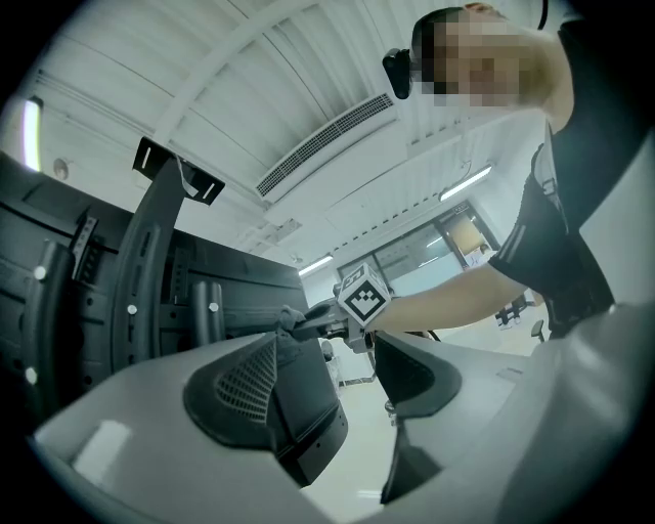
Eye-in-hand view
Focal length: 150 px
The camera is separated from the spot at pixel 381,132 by one hundred six centimetres.
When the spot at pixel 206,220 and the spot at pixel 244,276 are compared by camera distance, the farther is the spot at pixel 206,220.
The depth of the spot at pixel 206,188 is thirty-six centimetres.
